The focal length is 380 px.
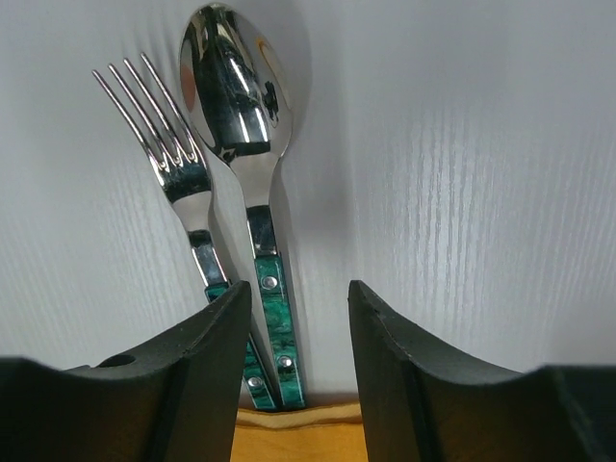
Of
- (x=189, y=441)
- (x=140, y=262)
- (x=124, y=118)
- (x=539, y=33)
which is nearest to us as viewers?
(x=189, y=441)

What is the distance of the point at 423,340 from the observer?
0.289 feet

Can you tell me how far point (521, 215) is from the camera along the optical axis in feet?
0.538

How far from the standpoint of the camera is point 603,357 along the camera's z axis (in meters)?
0.187

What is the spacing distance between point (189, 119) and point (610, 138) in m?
0.173

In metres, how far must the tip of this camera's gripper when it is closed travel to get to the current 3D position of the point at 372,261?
0.044

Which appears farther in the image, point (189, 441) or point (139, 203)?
point (139, 203)

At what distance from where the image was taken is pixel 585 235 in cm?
16.5

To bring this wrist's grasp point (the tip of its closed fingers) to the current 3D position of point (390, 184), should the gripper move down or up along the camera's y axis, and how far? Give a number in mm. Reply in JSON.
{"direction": "up", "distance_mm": 42}

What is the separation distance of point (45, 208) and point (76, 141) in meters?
0.039

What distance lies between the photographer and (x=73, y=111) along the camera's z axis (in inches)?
6.34

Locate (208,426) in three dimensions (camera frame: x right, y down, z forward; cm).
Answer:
(-2.2, 4.2, 8.1)

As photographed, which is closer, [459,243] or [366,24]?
[366,24]

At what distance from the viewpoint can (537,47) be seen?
0.141m

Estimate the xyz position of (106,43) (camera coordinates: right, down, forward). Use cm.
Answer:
(-8.1, -7.7, 15.0)

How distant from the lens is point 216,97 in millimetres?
135

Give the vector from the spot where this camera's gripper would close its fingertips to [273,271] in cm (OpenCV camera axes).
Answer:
(-1.2, -0.3, 2.4)

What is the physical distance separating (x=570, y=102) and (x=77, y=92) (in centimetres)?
20.2

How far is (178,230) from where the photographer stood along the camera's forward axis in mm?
178

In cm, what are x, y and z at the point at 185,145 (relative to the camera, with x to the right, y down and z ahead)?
(-5.3, -3.8, 16.2)

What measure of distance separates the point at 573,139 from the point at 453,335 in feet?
0.337

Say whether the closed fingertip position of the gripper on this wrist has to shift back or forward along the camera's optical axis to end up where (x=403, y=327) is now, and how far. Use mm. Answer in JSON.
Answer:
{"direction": "back", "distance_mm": 53}

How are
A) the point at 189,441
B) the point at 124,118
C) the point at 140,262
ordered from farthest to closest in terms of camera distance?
the point at 140,262
the point at 124,118
the point at 189,441

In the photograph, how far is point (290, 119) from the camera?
145mm

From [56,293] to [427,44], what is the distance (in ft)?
0.695

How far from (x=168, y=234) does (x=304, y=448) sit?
147 millimetres

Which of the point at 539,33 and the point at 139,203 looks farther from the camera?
the point at 139,203
